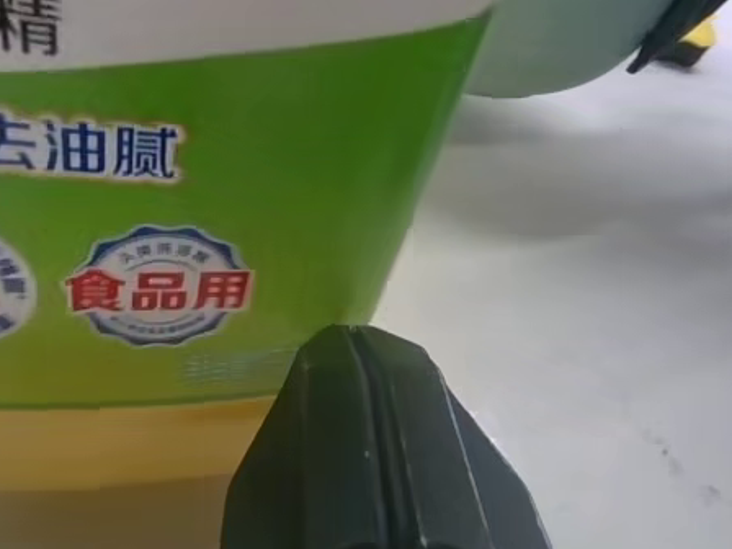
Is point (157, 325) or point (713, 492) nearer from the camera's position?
point (157, 325)

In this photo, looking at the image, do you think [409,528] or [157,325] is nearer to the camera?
[409,528]

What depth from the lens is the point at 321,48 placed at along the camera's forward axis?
0.222 feet

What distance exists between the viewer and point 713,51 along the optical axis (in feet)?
1.525

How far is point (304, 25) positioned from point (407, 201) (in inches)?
1.17

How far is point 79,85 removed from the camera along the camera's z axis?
0.212 ft

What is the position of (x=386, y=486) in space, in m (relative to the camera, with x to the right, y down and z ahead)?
(0.002, 0.020, 0.061)

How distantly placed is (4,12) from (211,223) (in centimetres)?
3.1

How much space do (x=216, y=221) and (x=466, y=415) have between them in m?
0.037

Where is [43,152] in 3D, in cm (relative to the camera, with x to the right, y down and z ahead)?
(-3.5, -1.3, 6.8)

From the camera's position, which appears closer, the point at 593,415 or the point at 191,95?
the point at 191,95

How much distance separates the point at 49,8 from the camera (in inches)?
2.38

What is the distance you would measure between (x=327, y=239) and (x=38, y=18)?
41 millimetres

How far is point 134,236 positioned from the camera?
0.076 m

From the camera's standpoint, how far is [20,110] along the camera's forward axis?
65 millimetres

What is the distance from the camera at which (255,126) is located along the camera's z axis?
0.233 ft

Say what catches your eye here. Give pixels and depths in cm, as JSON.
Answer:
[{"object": "green-white label", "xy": [113, 193], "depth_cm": 7.2}]

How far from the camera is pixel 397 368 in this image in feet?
0.247
